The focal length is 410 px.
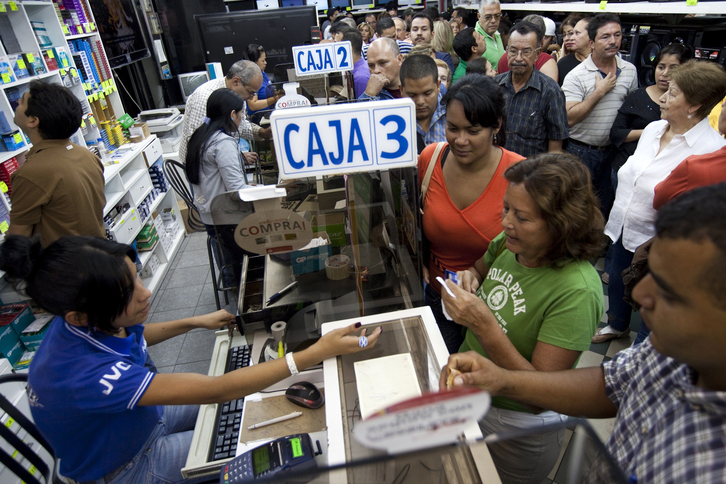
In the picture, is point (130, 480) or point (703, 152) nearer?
point (130, 480)

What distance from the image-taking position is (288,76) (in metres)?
6.19

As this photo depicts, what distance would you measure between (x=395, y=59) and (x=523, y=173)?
8.07ft

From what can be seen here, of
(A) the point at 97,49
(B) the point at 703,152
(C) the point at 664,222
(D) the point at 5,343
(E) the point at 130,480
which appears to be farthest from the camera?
(A) the point at 97,49

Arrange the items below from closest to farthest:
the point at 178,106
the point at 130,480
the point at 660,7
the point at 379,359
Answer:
the point at 379,359
the point at 130,480
the point at 660,7
the point at 178,106

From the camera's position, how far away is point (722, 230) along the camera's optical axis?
58 cm

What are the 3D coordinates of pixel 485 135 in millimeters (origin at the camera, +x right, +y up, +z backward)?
(482, 418, -1626)

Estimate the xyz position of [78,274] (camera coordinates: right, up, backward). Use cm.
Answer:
(-75, -9, -109)

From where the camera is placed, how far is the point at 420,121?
251 cm

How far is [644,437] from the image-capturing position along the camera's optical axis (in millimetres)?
741

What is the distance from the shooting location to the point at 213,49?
6.85 metres

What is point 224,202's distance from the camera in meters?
1.53

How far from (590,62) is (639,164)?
52.8 inches

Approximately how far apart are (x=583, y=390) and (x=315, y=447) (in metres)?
0.75

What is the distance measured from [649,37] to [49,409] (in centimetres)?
472

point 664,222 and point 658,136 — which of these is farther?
point 658,136

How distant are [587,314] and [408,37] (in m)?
7.54

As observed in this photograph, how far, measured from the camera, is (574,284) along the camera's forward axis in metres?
1.10

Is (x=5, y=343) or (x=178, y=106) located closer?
(x=5, y=343)

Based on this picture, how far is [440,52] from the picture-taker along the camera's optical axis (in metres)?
4.41

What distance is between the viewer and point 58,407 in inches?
44.0

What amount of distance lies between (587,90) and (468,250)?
7.17ft

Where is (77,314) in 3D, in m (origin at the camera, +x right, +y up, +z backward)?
(-0.76, -0.19, -1.10)
